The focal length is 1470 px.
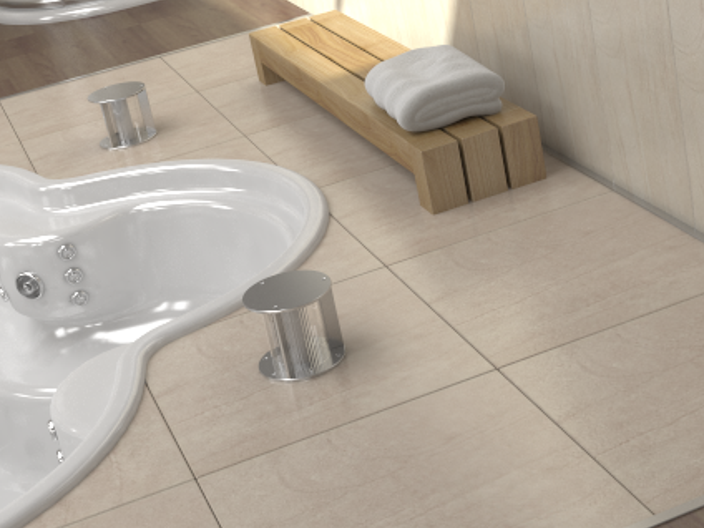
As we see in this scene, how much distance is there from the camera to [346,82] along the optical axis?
3.45 metres

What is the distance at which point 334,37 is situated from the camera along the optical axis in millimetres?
3837

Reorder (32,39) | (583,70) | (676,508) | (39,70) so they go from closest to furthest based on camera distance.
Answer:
1. (676,508)
2. (583,70)
3. (39,70)
4. (32,39)

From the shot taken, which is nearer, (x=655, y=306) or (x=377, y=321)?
(x=655, y=306)

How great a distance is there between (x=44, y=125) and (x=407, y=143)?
148cm

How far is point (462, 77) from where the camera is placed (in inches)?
117

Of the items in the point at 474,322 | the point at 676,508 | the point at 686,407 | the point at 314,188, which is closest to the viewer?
the point at 676,508

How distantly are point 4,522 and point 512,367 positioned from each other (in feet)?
2.62

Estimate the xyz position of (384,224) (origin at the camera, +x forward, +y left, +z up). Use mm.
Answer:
(2975, -66, 79)

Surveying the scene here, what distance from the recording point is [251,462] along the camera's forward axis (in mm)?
2238

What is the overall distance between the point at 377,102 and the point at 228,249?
0.57m

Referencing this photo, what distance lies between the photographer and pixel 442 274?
106 inches

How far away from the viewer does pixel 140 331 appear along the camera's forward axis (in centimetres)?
360

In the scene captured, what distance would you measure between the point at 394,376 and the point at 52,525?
575 millimetres

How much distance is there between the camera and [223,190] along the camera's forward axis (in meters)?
3.47

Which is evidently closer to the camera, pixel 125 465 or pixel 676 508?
pixel 676 508

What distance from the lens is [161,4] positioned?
17.2 ft

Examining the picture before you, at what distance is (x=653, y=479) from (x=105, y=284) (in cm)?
184

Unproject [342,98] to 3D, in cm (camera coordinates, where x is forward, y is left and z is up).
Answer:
(334, 2, 38)

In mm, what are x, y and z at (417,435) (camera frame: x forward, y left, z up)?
(2210, -98, -254)

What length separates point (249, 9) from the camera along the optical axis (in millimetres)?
4914

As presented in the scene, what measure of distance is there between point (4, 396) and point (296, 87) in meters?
1.03

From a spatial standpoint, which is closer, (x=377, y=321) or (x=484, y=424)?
(x=484, y=424)
